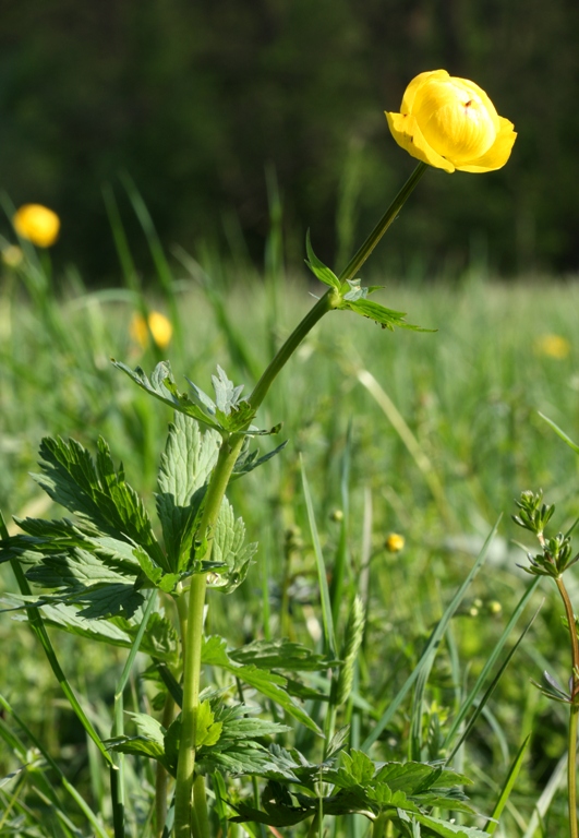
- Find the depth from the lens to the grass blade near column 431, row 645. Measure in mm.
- The depth is 432 mm.
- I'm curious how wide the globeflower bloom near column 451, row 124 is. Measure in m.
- Roughly 0.032 m.
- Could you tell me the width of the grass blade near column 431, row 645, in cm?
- roughly 0.4 cm
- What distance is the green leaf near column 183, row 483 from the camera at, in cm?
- The camera is 38.4 cm from the green leaf near column 183, row 483.
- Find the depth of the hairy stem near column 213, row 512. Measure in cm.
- I'd estimate 36.0 cm.
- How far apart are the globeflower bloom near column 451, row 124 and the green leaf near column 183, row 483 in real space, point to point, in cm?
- About 12.6 cm apart.
